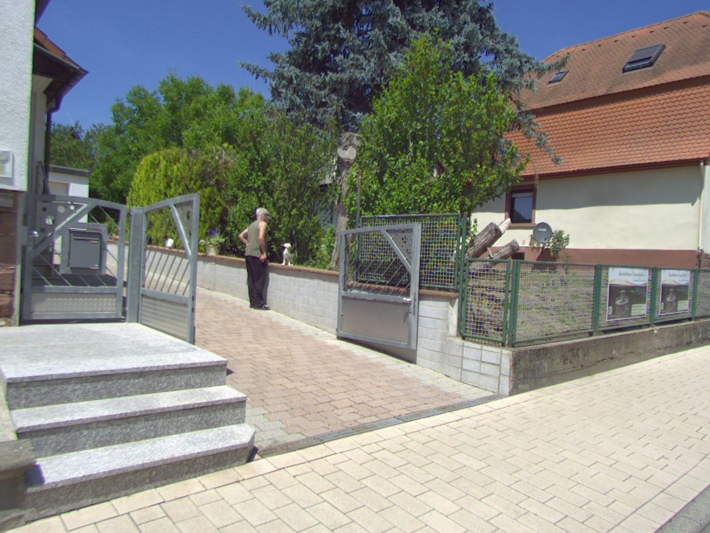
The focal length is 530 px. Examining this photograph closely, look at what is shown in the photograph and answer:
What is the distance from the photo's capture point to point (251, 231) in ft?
28.5

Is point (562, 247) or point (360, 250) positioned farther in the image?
point (562, 247)

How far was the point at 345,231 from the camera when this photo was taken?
716 cm

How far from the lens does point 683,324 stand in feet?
28.9

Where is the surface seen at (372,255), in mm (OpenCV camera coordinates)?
(234, -150, 7125)

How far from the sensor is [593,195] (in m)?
20.4

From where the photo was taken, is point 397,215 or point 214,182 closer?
point 397,215

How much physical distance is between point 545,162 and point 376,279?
16.9 m

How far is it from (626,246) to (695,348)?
37.0ft

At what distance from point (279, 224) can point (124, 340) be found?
5.37 meters

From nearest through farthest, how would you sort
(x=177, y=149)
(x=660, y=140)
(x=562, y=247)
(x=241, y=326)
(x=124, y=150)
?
(x=241, y=326) < (x=177, y=149) < (x=660, y=140) < (x=562, y=247) < (x=124, y=150)

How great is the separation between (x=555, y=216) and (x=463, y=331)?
18.0 m

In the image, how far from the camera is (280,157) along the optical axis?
992 cm

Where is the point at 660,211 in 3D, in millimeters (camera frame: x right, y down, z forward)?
(10599, -1845, 18641)

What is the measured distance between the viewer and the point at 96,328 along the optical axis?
4.80m

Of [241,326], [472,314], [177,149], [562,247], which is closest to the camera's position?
[472,314]

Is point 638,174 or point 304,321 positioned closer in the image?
point 304,321

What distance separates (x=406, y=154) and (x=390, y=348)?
2.62 metres

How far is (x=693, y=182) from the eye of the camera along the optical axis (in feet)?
58.9

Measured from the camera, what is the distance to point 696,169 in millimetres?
17907

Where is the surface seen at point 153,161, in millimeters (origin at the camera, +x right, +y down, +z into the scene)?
(-4780, -2388, 12387)

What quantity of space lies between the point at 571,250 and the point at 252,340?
704 inches

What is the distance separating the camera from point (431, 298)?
6254 millimetres
